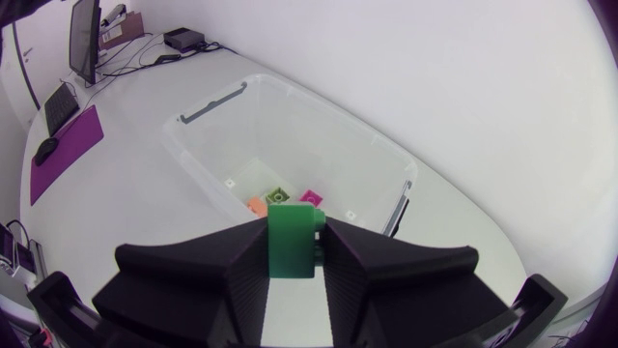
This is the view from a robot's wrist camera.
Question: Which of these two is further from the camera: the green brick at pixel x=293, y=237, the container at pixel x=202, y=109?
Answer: The container.

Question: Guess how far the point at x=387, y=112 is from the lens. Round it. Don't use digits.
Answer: Fifty-three centimetres.

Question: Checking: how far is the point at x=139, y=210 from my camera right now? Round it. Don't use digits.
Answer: Thirty-three centimetres.

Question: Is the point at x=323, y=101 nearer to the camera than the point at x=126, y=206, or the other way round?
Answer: The point at x=126, y=206.

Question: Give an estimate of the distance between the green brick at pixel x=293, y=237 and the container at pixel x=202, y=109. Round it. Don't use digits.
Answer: Twenty-five centimetres.

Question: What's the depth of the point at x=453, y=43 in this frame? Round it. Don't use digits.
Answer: Thirty-two centimetres.

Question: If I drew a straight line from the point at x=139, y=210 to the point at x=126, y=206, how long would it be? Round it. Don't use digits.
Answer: Four centimetres.

